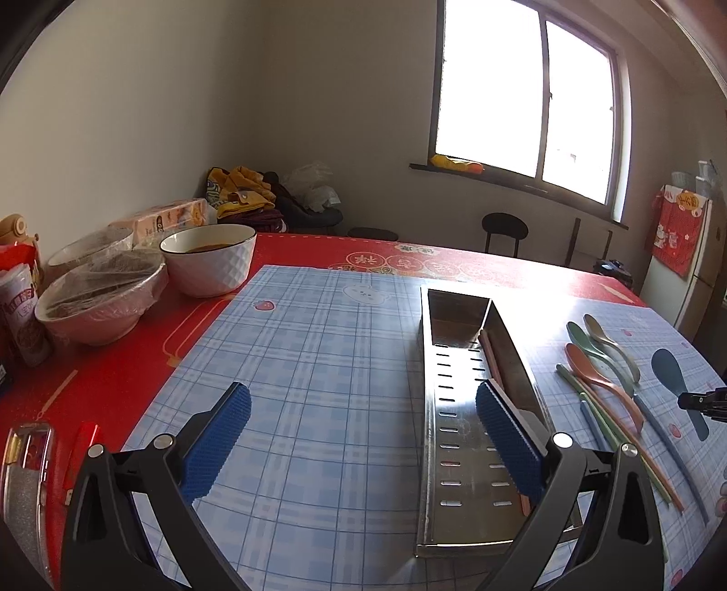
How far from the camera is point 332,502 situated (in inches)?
5.42

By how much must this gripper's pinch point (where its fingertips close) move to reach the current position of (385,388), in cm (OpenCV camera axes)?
(2.1, 3.9, 10.2)

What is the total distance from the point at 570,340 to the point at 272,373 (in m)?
0.385

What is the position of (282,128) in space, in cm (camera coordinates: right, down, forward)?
(-37.2, -82.1, 110.0)

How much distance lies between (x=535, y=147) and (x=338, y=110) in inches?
43.90

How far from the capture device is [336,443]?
7.06 inches

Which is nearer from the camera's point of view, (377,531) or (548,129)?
(377,531)

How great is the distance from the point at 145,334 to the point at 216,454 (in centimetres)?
27.5

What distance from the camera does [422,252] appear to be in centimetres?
58.5

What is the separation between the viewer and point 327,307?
347mm

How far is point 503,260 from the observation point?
2.003 feet

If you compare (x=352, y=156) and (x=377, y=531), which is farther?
(x=352, y=156)

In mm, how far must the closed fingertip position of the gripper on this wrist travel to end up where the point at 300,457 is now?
88

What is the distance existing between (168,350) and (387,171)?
3.958 ft

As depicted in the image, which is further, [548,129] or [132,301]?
[548,129]

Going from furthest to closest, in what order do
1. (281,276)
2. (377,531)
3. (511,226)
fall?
(511,226), (281,276), (377,531)

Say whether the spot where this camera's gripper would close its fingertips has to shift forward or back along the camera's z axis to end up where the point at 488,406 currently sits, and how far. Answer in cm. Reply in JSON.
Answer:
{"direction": "back", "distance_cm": 3.6}

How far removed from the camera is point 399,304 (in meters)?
0.370

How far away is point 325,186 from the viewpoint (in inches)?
41.55

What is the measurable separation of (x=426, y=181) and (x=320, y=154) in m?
0.515

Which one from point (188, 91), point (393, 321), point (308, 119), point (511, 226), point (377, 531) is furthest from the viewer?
point (511, 226)

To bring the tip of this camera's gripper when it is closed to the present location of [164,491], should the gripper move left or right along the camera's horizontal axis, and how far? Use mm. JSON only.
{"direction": "left", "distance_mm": 46}

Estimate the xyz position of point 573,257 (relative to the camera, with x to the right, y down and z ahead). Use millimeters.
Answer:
(1293, -278, 1331)

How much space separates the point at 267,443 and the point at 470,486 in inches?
5.62

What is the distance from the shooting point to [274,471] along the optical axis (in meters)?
0.152

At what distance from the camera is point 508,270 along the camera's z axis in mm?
551

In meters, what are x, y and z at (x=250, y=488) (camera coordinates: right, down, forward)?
(-0.070, 0.116, 0.137)
